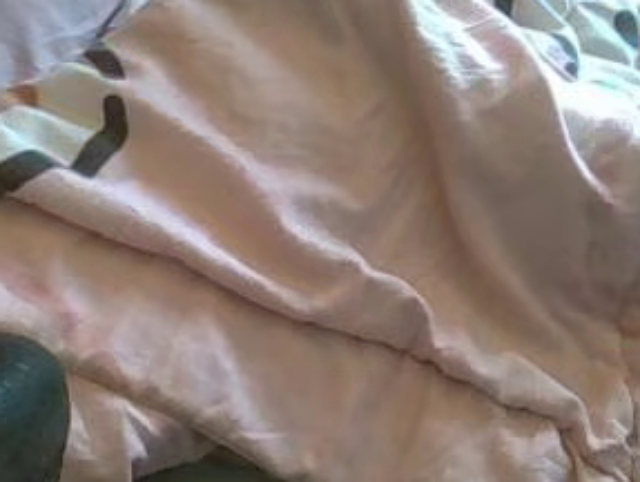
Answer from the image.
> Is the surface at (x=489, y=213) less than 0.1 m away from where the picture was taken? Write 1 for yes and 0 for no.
0
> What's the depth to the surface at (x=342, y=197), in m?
0.339 m
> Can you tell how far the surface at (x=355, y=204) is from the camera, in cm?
34.0 cm
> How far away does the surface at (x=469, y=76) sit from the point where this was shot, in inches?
13.7 in
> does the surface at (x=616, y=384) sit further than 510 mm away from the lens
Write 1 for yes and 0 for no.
0
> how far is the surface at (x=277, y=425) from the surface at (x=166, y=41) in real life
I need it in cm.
16.5 cm
